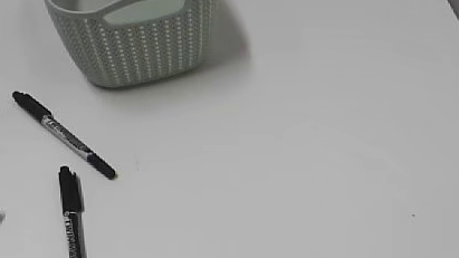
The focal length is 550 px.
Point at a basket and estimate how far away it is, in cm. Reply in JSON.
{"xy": [133, 17], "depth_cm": 49.6}
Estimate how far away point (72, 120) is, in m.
0.49
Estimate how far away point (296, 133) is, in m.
0.48
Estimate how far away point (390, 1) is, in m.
0.59
